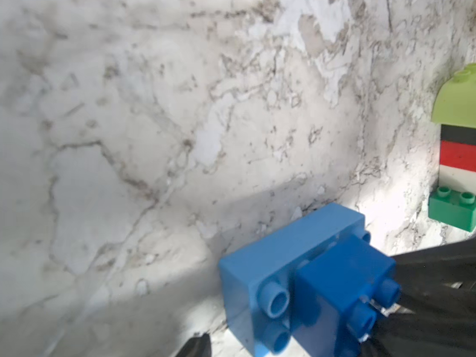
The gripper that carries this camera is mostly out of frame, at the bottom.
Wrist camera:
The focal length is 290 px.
* **end effector tip to the small dark blue brick located at (340, 298) distance (cm):** 2.8
* **end effector tip to the long light blue lego brick located at (265, 275) distance (cm):** 2.5
